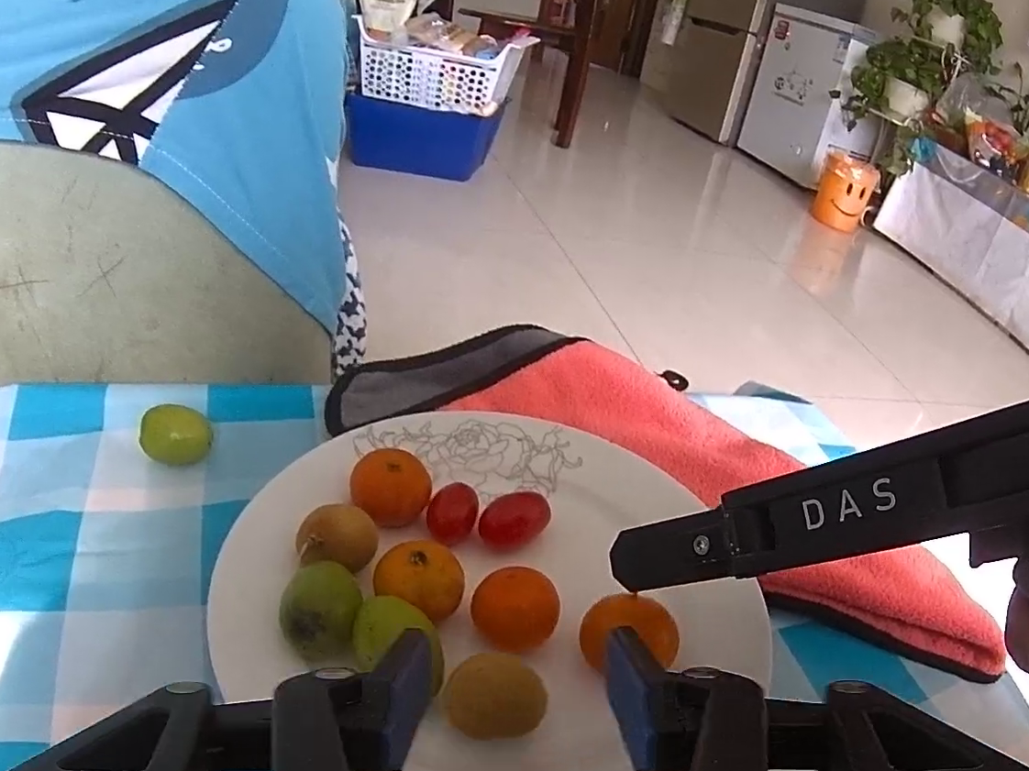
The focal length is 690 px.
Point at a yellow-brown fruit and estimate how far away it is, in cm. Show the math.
Pixel: (493, 693)
Edges: (489, 740), (500, 653)
Apparent size = √((500 - 489)² + (740 - 653)²) = 88 px
True size ≈ 2.7 cm
Distance = focal length × true size / apparent size = 690 × 2.7 / 88 = 21.2 cm
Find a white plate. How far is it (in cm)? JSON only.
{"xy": [723, 625], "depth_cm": 24.5}
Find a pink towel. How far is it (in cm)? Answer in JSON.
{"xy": [704, 443], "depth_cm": 32.0}
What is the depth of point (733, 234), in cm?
173.1
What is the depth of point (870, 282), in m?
1.73
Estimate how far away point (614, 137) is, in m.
2.37
